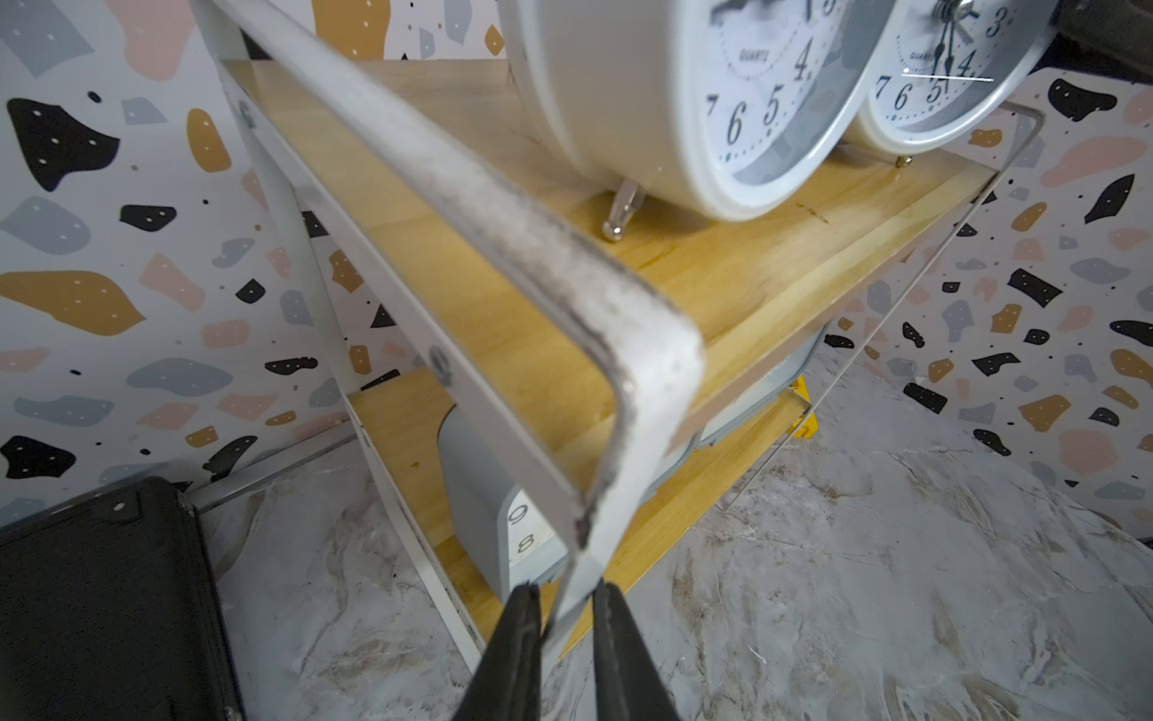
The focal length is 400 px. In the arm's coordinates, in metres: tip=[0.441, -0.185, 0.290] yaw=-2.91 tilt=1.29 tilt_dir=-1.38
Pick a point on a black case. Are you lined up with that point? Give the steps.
Black case: at (114, 647)
Going straight down, the gripper lands at: (570, 604)
Gap right in the picture ≈ -0.249 m
Gap up in the picture ≈ 0.037 m, ignoring height (the point only appears below the landing spot because of the viewpoint)
Picture right, in the arm's axes = (cos(yaw), sin(yaw)) = (cos(-2.91), sin(-2.91)) = (-0.973, -0.230)
Picture up, in the arm's axes = (-sin(yaw), cos(yaw)) = (0.230, -0.973)
Move = gap right × picture right + gap up × picture up = -0.249 × (-0.973, -0.230) + 0.037 × (0.230, -0.973) = (0.251, 0.021) m
Target = tip + move = (0.441, -0.185) + (0.251, 0.021) = (0.692, -0.164) m
Distance to move = √(0.251² + 0.021²) = 0.252 m
Lined up (within 0.02 m)? 0.252 ≥ 0.02, so no
